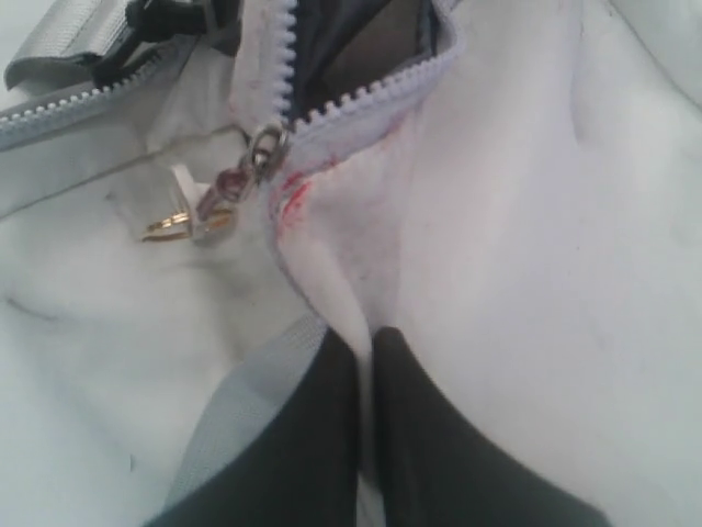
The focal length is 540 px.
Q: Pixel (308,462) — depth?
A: 0.071 metres
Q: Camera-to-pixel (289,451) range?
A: 0.074 metres
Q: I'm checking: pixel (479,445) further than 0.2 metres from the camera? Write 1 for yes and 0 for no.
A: 0
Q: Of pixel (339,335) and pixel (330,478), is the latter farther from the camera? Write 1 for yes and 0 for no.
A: 0
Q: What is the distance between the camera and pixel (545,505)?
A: 0.059 metres
